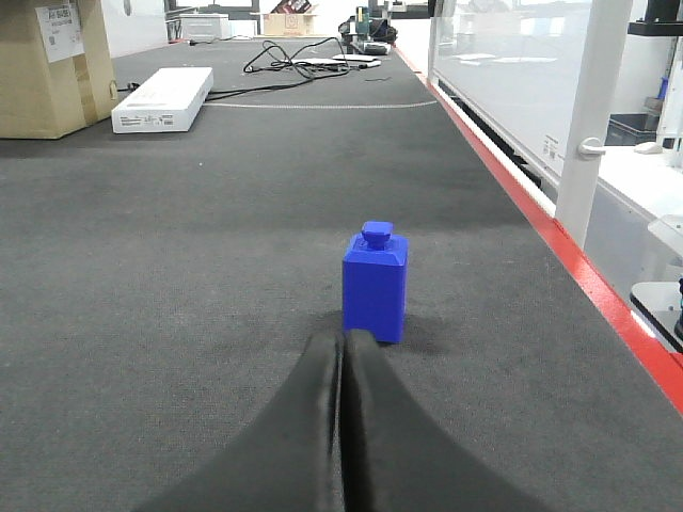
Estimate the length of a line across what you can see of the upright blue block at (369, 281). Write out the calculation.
Physical span ≈ 4.6 cm
Edge pixels: (343, 280), (406, 283)
Span in the image = √((406 − 343)² + (283 − 280)²) = 63 px
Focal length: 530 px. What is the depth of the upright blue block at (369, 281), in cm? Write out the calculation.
Distance from the camera = focal length × physical span ÷ span in the image = 530 × 4.6 ÷ 63 = 38.7 cm
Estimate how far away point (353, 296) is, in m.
0.398
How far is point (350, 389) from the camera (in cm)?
10.5
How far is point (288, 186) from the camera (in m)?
0.756
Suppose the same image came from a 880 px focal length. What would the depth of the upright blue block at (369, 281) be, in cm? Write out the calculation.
Distance from the camera = focal length × physical span ÷ span in the image = 880 × 4.6 ÷ 63 = 64.3 cm
